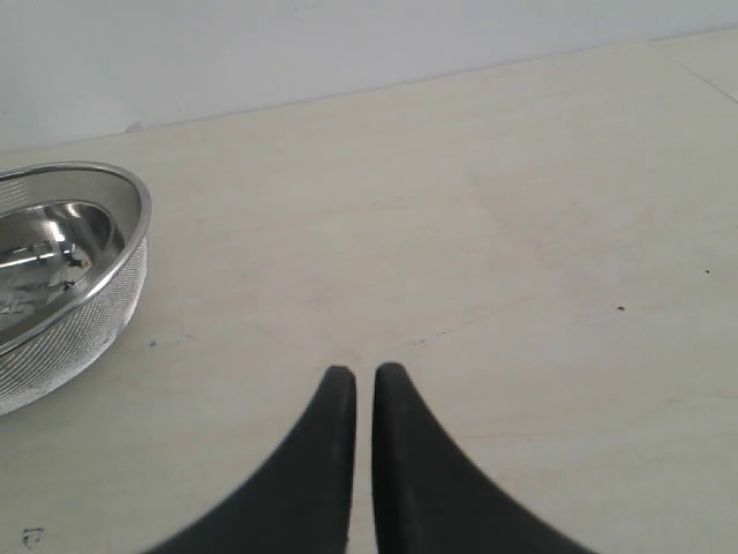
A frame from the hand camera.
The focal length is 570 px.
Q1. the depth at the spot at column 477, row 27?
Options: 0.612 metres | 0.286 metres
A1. 0.612 metres

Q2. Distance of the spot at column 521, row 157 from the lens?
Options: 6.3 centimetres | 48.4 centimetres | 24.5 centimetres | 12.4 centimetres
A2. 48.4 centimetres

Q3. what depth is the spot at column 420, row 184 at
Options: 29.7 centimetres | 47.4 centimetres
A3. 47.4 centimetres

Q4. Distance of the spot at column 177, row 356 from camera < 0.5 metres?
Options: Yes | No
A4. Yes

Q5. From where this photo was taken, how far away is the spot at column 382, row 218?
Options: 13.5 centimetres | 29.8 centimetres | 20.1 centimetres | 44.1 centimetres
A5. 44.1 centimetres

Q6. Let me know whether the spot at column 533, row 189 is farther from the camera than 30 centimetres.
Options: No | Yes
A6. Yes

